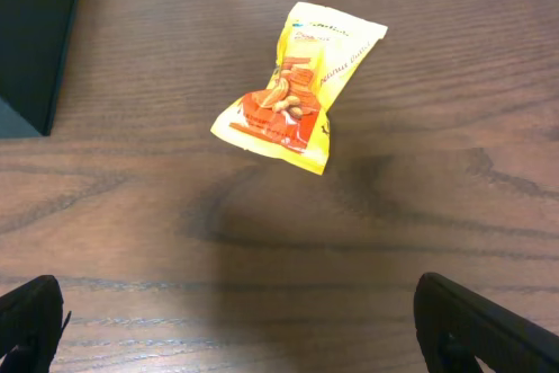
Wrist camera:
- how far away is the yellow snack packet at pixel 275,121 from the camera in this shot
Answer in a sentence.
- The yellow snack packet at pixel 275,121 lies at roughly 19.6 centimetres from the camera.
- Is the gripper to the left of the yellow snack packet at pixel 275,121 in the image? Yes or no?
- yes
